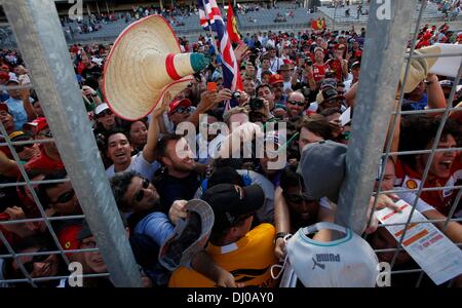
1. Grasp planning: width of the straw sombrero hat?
0.48 m
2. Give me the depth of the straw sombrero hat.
1.79 m
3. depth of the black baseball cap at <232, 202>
1.50 m
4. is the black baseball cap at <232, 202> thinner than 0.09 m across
No
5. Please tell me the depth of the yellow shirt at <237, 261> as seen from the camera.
1.54 m
